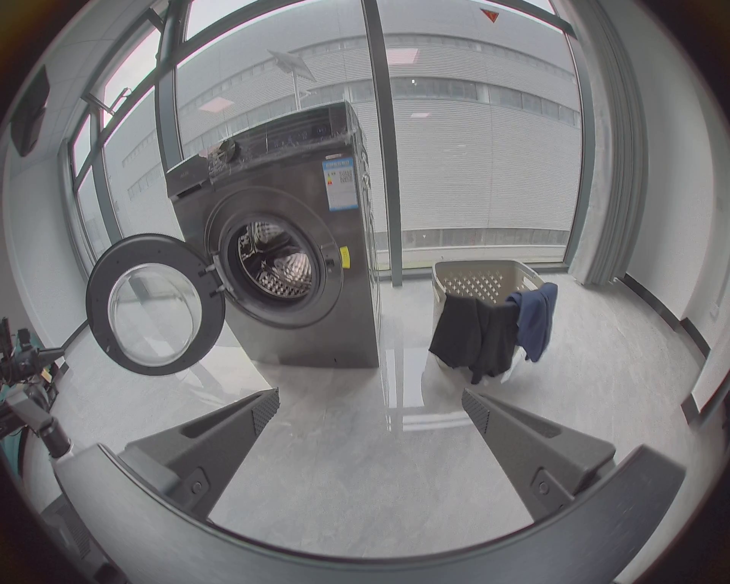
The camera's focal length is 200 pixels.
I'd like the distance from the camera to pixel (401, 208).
Maybe 1.15 m.
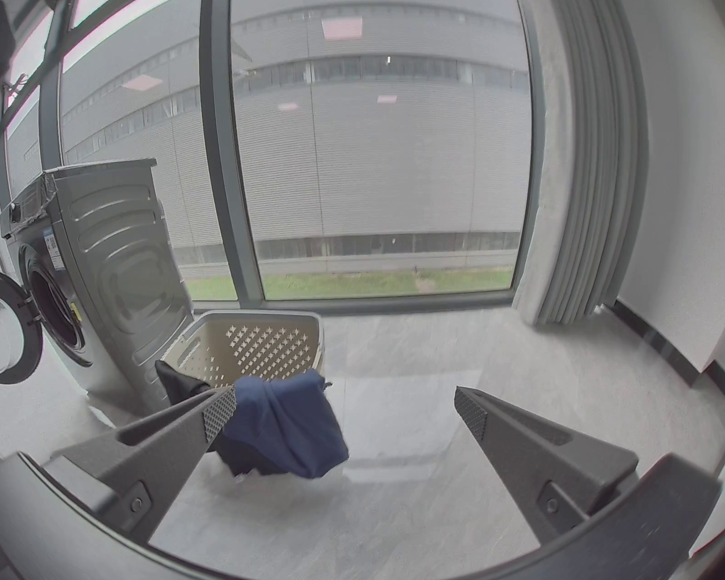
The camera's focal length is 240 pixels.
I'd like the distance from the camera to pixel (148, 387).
Maybe 0.55 m.
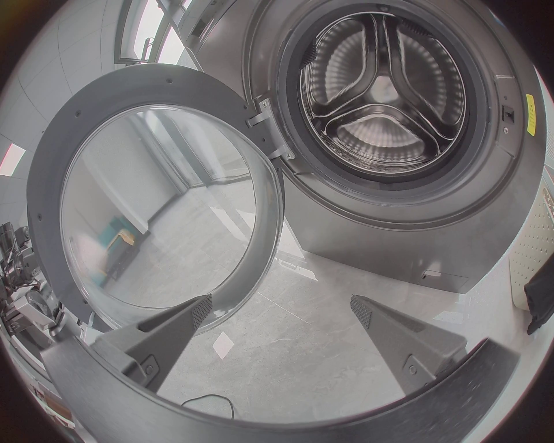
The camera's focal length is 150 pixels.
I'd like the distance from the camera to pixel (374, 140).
Maybe 0.39 m.
